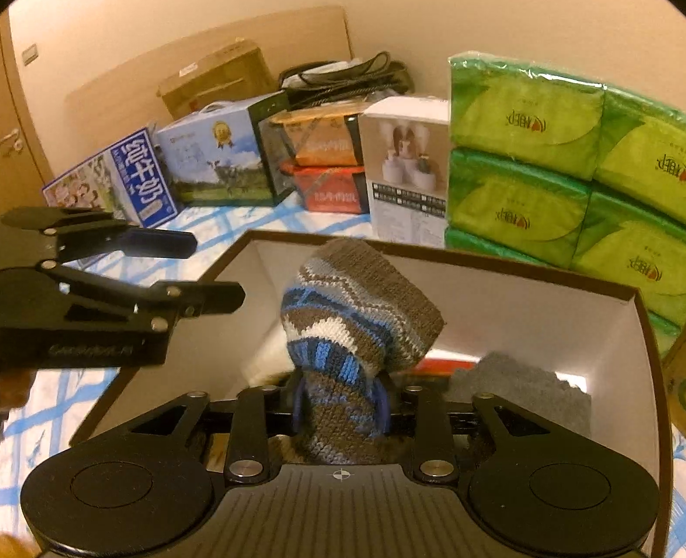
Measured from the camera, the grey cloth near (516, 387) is 199 millimeters away.
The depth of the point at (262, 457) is 59 millimeters.
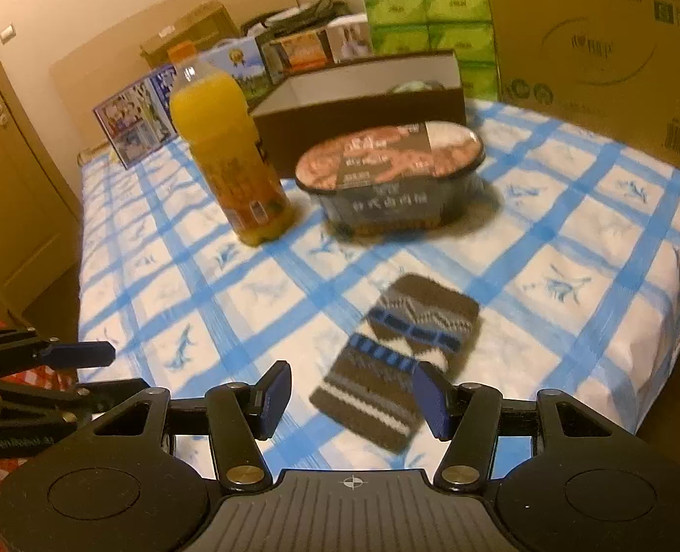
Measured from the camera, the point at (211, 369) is 351 millimeters away.
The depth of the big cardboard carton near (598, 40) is 352 millimeters.
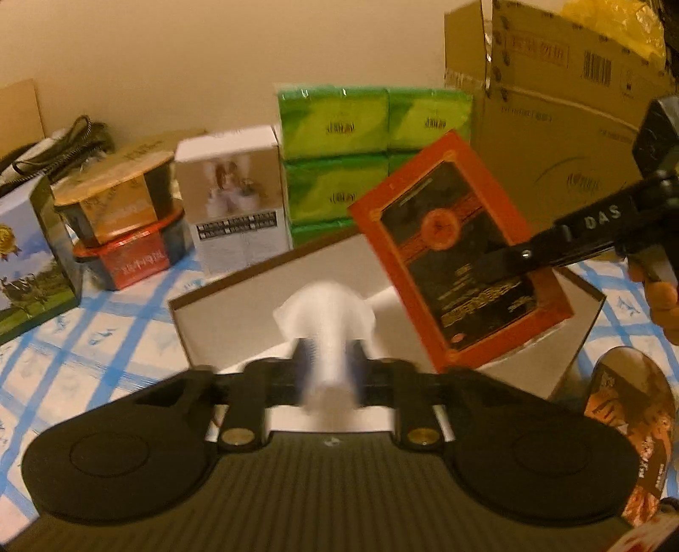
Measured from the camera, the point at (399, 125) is 361 millimeters away.
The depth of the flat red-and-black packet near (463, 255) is 207 millimeters.
